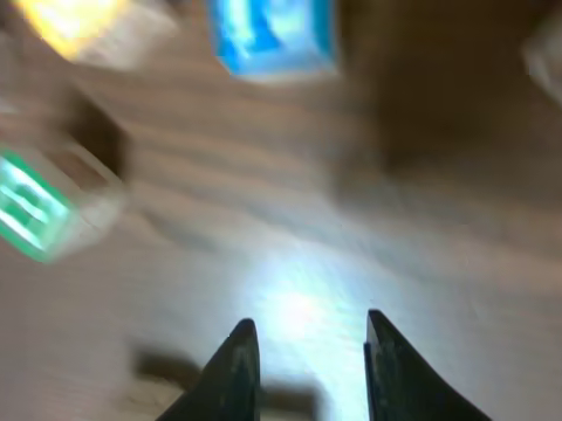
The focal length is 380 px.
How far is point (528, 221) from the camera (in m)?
0.126
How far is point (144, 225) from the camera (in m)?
0.157
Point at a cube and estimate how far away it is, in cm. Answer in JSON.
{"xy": [48, 199], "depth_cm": 12.7}
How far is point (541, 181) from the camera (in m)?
0.122
